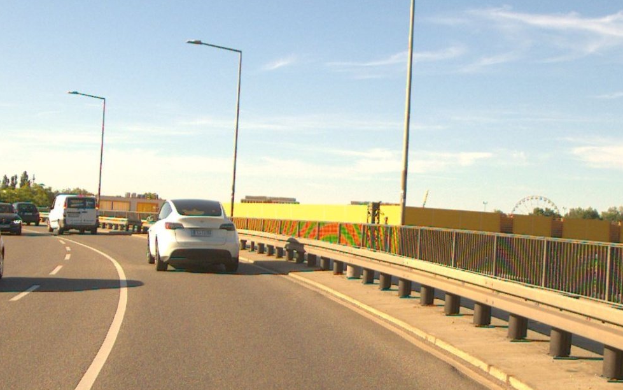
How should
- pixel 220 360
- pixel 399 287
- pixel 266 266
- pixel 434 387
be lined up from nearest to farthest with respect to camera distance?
1. pixel 434 387
2. pixel 220 360
3. pixel 399 287
4. pixel 266 266

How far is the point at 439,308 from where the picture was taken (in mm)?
14389

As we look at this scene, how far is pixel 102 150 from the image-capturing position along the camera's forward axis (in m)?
71.7

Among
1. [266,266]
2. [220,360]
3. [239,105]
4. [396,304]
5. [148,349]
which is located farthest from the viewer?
[239,105]

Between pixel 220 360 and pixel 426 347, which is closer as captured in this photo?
pixel 220 360

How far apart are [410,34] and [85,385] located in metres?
20.9

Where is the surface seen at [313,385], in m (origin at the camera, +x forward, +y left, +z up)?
(8.73, -0.02, -1.54)

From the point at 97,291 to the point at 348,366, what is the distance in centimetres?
840

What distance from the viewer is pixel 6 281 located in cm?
1889

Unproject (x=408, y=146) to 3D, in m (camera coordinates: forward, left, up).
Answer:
(28.01, -2.62, 1.27)

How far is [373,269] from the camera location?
1969 cm

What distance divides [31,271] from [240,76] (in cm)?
2761

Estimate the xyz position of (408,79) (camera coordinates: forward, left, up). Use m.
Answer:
(27.95, -2.63, 2.98)

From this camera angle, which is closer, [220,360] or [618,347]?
[618,347]

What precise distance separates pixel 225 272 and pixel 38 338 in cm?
1132

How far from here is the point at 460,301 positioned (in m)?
14.3

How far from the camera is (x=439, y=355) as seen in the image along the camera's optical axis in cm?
1037

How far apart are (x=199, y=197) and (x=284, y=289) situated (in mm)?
5857

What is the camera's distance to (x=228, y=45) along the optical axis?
158 feet

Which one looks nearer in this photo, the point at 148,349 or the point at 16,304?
the point at 148,349

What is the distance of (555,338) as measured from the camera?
10562 millimetres

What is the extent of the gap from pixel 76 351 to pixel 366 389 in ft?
10.9

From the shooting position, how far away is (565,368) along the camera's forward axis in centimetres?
933
